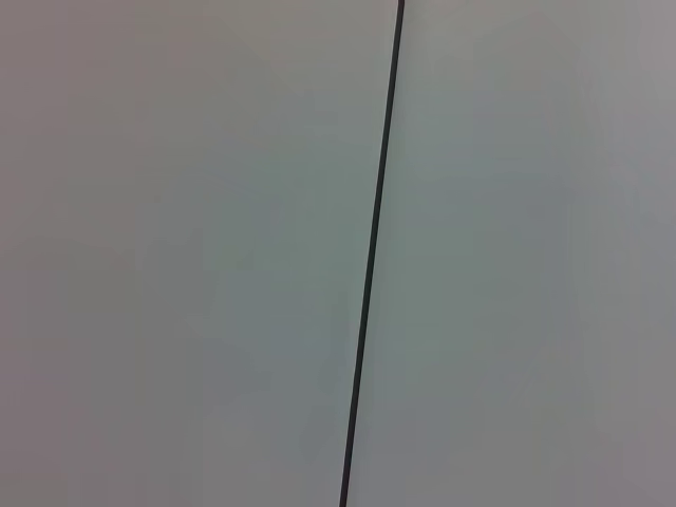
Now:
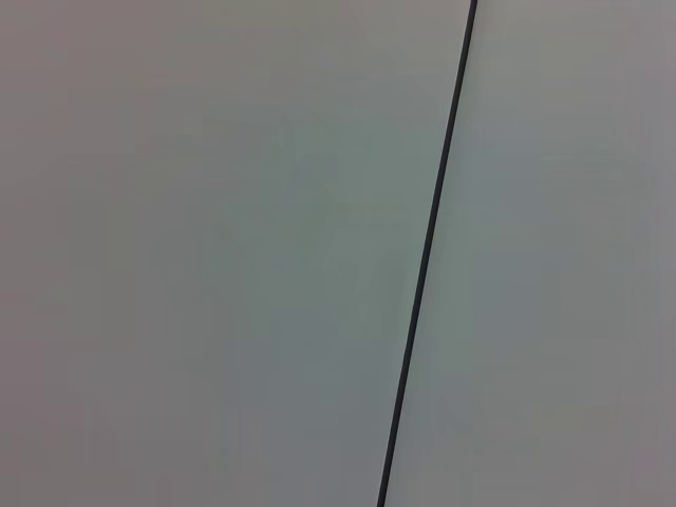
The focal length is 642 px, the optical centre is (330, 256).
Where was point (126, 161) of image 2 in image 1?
[71, 208]
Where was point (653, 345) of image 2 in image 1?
[580, 351]
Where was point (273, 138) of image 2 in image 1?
[215, 179]
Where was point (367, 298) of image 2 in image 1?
[315, 325]
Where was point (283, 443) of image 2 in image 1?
[242, 472]
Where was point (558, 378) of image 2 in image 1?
[497, 388]
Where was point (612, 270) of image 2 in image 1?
[538, 284]
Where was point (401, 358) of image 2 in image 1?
[352, 380]
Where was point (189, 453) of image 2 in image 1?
[150, 491]
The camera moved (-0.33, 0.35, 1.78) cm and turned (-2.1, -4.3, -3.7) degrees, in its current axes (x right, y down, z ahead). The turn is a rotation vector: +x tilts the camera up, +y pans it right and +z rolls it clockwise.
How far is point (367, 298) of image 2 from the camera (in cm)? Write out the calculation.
In image 1: (315, 325)
Lens distortion: small
Corrected for the turn = (315, 325) rotated by (2.1, 4.3, 3.7) degrees = (360, 302)
Parallax in x = 360 - 367 = -7 px, too small to triangulate
Depth ≈ 35.4 cm
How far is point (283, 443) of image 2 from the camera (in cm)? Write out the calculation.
In image 1: (242, 472)
Lens distortion: small
Corrected for the turn = (242, 472) rotated by (2.1, 4.3, 3.7) degrees = (279, 440)
Parallax in x = 279 - 283 = -4 px, too small to triangulate
Depth ≈ 33.6 cm
